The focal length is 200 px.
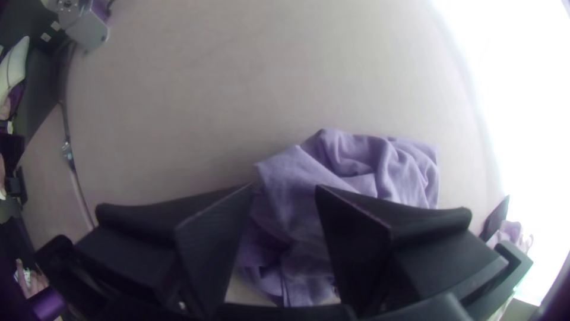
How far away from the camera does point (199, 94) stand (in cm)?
20.0

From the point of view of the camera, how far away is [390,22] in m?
0.244

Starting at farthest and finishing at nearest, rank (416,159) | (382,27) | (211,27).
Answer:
(382,27)
(211,27)
(416,159)

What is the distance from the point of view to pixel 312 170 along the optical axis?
11.4 cm

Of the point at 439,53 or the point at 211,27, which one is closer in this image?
the point at 211,27

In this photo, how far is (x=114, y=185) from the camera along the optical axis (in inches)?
6.94

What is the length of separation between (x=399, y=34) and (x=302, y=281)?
1.120 feet

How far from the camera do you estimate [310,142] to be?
0.561 feet

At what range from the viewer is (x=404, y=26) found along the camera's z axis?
0.248 m

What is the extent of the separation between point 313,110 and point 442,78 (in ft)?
0.781

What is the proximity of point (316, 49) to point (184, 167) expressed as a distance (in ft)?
0.640

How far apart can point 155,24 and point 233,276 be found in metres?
0.327

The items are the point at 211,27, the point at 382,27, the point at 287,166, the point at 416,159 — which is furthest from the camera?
the point at 382,27

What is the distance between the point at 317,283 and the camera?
0.157m

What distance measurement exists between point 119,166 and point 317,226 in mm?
226

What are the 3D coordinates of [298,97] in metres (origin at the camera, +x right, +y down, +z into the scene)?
(0.014, -0.041, 0.213)

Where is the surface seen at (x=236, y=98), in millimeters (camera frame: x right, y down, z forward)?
(-51, -39, 205)

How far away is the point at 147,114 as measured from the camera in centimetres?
19.0

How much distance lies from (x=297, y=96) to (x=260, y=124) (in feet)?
0.162

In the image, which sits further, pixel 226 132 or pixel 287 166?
pixel 226 132

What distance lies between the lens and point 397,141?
0.215 meters

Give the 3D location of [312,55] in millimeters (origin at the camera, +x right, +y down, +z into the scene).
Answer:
(30, -92, 220)
